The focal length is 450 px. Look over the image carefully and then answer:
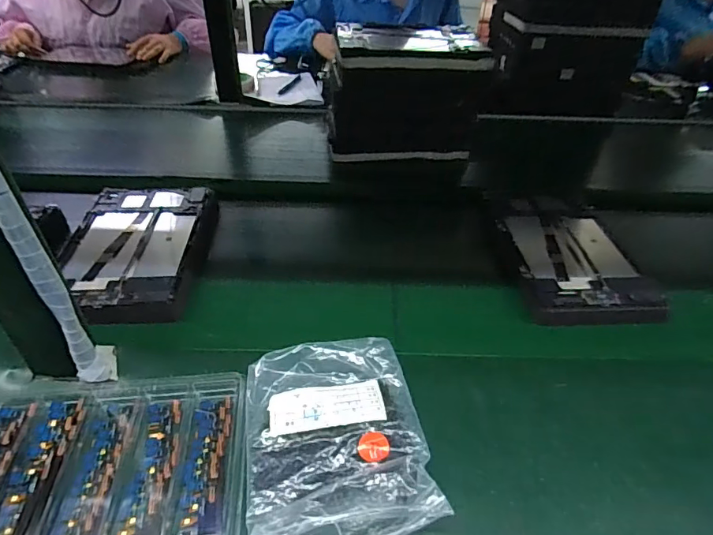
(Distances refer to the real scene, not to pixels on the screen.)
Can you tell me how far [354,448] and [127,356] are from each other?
0.243 m

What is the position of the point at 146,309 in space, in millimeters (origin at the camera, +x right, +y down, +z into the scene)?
(-225, 45, 481)

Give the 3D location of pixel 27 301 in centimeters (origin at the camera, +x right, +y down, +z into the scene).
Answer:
(-26.5, 2.8, 36.2)

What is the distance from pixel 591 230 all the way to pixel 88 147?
1.242 metres

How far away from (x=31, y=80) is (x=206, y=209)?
3.098ft

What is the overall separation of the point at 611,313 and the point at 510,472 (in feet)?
0.741

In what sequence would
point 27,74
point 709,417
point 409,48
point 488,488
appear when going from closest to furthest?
point 488,488, point 709,417, point 409,48, point 27,74

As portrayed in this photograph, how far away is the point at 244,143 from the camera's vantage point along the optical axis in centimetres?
103.1

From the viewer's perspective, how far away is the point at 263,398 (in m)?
0.401

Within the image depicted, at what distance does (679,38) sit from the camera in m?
1.180

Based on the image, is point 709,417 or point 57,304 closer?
point 57,304

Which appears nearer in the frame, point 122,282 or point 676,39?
point 122,282

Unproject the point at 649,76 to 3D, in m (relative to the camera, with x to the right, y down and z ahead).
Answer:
(0.781, -0.510, 1.196)

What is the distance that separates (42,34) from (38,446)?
133.3 cm

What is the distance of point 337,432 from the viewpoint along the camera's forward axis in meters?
0.374

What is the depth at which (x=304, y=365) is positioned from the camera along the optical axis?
1.360 feet

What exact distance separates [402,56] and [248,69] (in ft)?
1.977

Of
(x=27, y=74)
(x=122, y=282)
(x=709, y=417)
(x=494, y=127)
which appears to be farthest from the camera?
(x=27, y=74)

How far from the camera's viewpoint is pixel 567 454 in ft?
1.252

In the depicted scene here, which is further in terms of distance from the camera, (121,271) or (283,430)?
(121,271)

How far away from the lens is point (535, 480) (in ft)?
1.196

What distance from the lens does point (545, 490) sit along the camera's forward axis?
359 millimetres

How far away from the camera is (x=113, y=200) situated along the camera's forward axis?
2.069 ft
